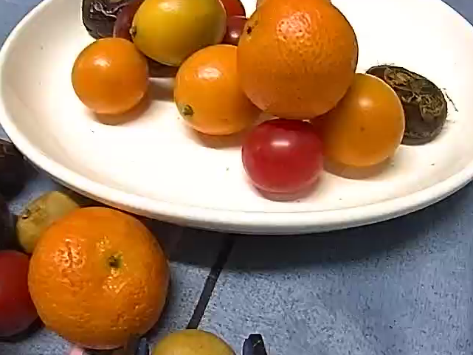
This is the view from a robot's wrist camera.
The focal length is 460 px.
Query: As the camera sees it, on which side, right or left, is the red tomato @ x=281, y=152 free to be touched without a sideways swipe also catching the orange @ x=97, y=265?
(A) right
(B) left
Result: A
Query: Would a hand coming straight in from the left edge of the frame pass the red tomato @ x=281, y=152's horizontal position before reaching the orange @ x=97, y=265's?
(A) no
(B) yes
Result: A
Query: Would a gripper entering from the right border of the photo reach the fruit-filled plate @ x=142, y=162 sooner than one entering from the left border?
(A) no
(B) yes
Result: A
